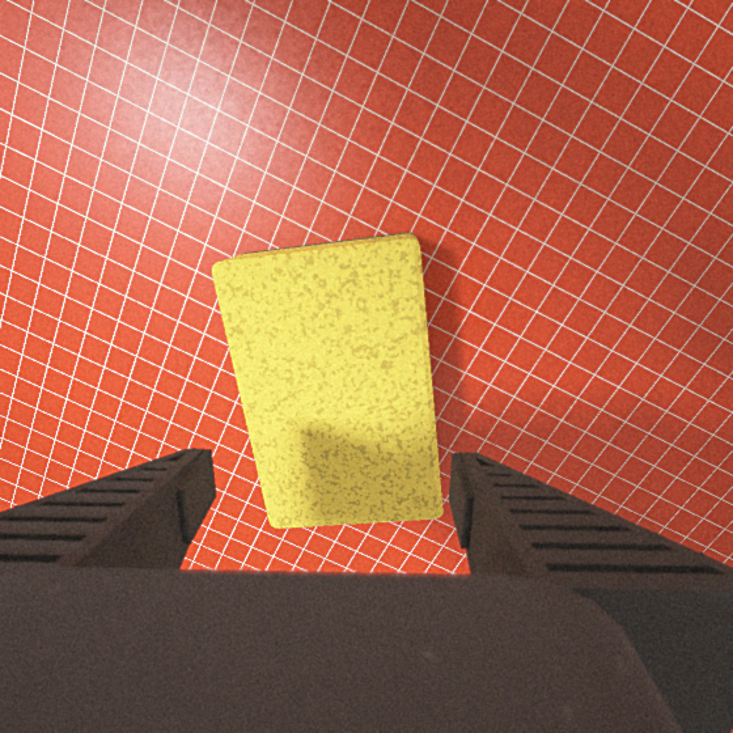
Relative to the camera, point (415, 478) sits at a depth of 0.172 m.
The z-distance from the camera to the sponge at (335, 378) is 0.161 m.
Checking point (567, 144) against point (648, 456), the farther from the camera turns out to be point (648, 456).
Between point (216, 326) and point (412, 259), the one that comes first in depth is point (412, 259).
From the lens, point (410, 24) is about 0.152 m away.
The distance from point (648, 456) to the sponge at (335, 378) is 0.136 m.
The estimated depth of point (342, 234) from the camera is 0.175 m.
